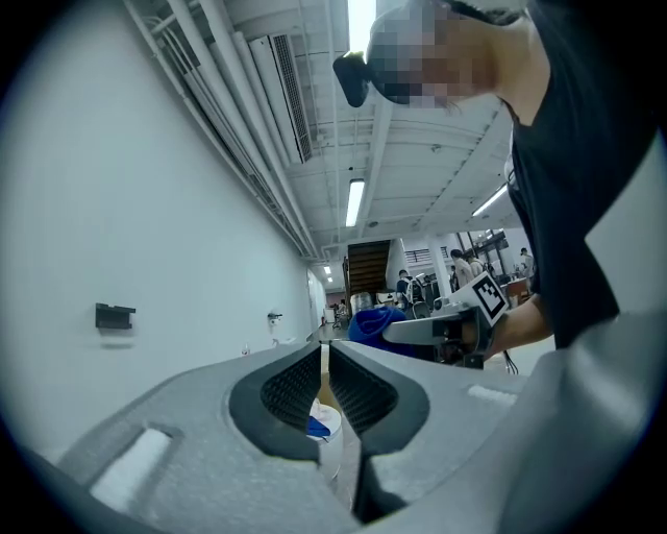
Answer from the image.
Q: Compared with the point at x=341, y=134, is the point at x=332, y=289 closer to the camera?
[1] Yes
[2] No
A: [2] No
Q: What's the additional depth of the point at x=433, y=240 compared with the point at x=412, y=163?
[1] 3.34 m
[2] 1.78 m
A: [2] 1.78 m
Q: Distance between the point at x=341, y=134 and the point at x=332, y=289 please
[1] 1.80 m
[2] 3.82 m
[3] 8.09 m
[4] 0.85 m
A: [2] 3.82 m
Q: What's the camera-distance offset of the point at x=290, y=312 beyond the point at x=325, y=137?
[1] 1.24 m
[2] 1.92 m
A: [1] 1.24 m
